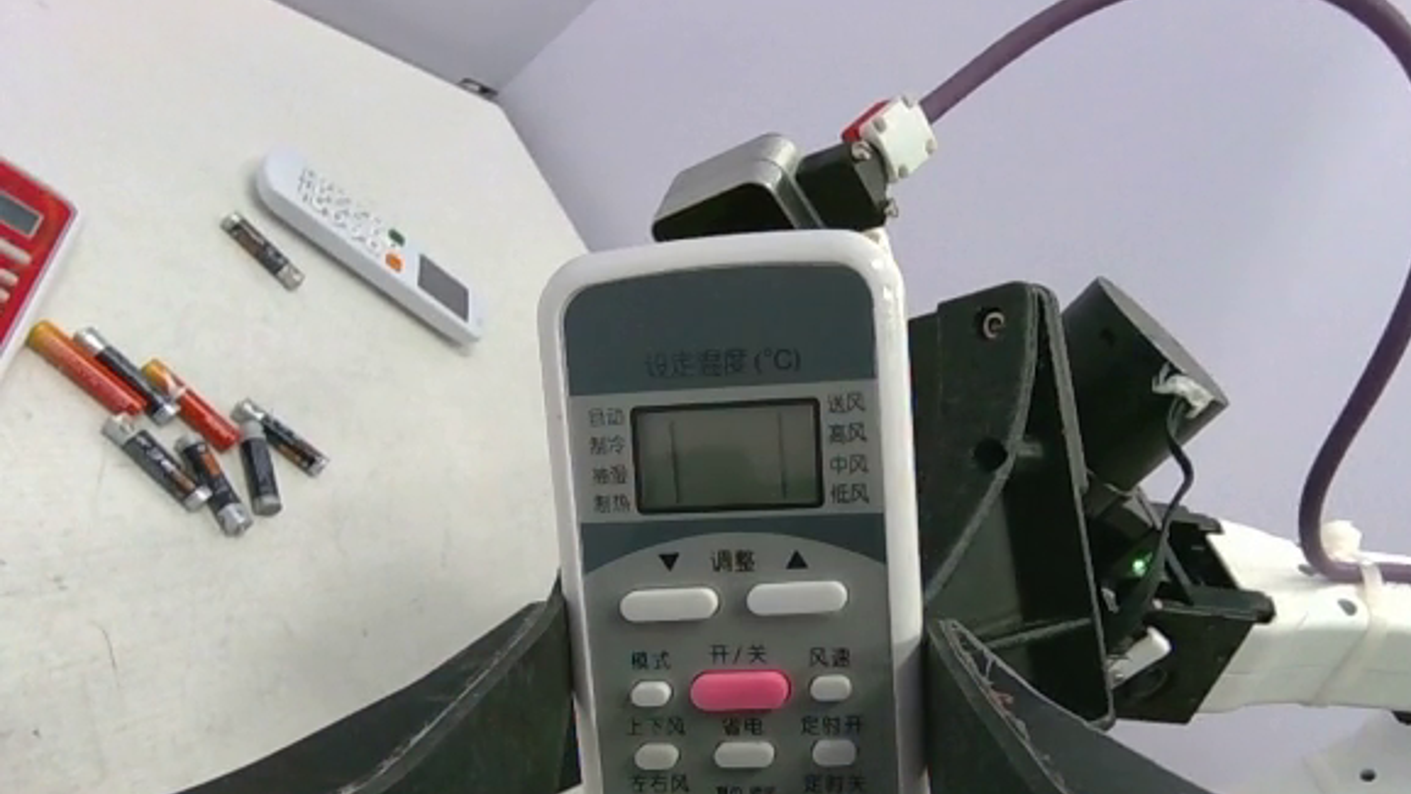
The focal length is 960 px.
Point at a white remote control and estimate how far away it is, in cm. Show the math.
Pixel: (728, 377)
Edge pixels: (576, 680), (919, 657)
Span in pixels = √((919 − 576)² + (680 − 657)²) = 344 px
True span ≈ 5.2 cm
Depth = focal length × true span / span in pixels = 960 × 5.2 / 344 = 14.5 cm
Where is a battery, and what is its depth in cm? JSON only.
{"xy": [137, 445], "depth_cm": 35.0}
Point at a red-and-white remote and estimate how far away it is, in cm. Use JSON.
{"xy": [52, 225], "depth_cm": 35.8}
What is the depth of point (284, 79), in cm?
57.8
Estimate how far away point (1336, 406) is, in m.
0.697
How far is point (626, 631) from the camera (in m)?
0.143
